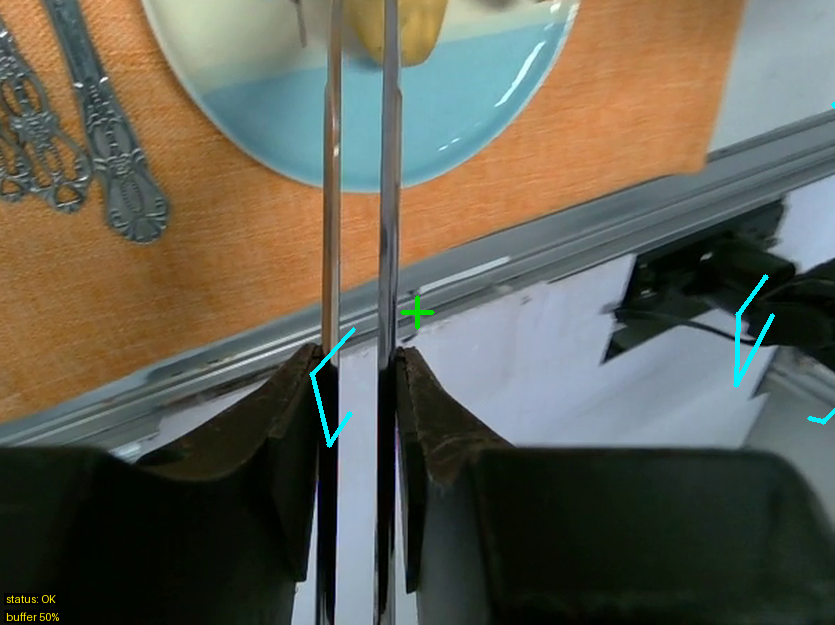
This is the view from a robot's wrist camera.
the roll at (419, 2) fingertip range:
134 millimeters
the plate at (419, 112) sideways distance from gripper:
right by 23 millimeters
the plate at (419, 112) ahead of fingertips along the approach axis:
155 millimeters
